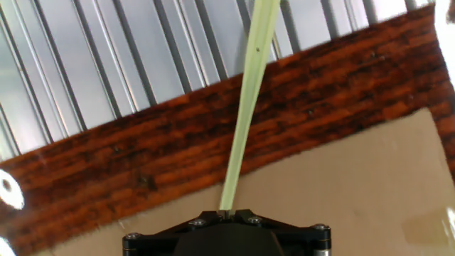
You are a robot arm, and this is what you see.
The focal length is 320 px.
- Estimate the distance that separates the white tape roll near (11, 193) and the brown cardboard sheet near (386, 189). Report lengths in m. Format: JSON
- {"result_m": 0.384}
